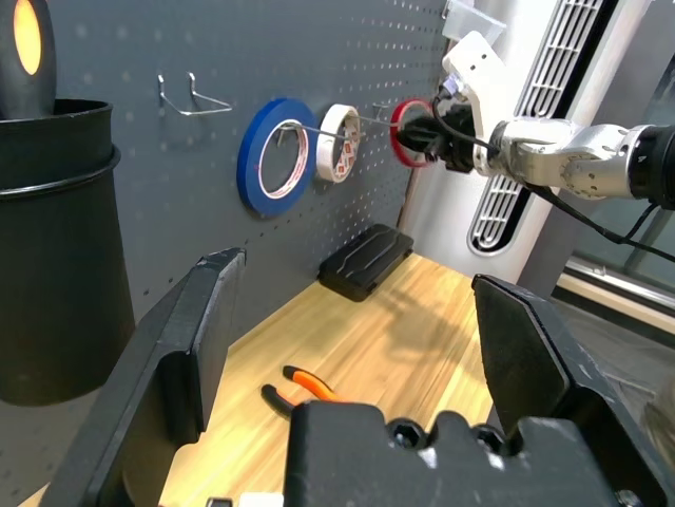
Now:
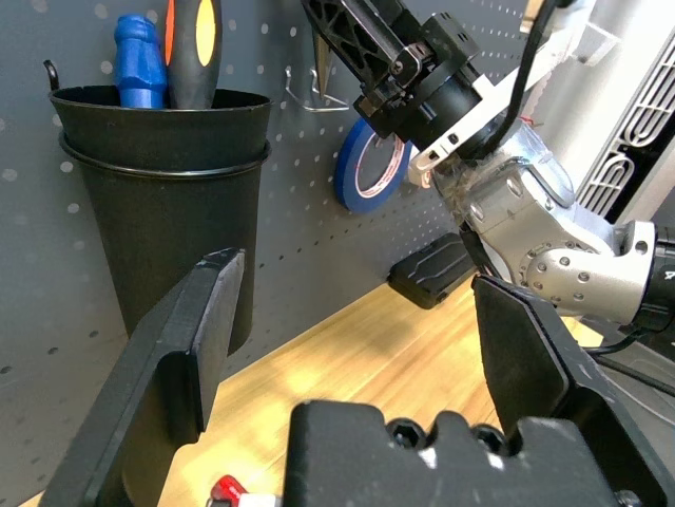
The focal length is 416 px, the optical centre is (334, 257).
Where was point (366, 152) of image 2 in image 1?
[267, 152]
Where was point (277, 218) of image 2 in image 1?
[178, 229]
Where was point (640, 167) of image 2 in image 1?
hidden
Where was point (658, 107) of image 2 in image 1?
[551, 85]
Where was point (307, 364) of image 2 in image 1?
[239, 375]
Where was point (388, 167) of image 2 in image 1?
[296, 165]
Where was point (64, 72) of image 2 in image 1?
out of view
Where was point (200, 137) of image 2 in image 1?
[13, 153]
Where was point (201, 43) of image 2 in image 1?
[24, 51]
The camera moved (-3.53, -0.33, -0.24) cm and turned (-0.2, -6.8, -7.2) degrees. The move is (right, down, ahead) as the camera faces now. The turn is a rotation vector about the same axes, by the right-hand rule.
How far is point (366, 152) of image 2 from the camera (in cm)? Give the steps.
Same point in image 1: (267, 152)
Lens distortion: small
With the camera's turn undone = (267, 152) rotated by (0.2, 6.8, 7.2) degrees = (330, 147)
Disparity in x = 330 − 366 = -36 px
Pixels from centre = 330 − 334 = -4 px
Depth = (focal length × move right − pixels from centre × move ahead) ÷ disparity = (416 × (-3.53) − (-4) × (-0.24)) ÷ (-36) = (-1468.48 − 0.96) ÷ (-36) = -1469.44 ÷ (-36) = 40.8 cm
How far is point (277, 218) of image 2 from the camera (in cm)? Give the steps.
Same point in image 1: (178, 229)
Lens distortion: small
With the camera's turn undone = (178, 229) rotated by (0.2, 6.8, 7.2) degrees = (237, 213)
Disparity in x = 237 − 277 = -40 px
Pixels from centre = 237 − 334 = -97 px
Depth = (focal length × move right − pixels from centre × move ahead) ÷ disparity = (416 × (-3.53) − (-97) × (-0.24)) ÷ (-40) = (-1468.48 − 23.28) ÷ (-40) = -1491.76 ÷ (-40) = 37.3 cm
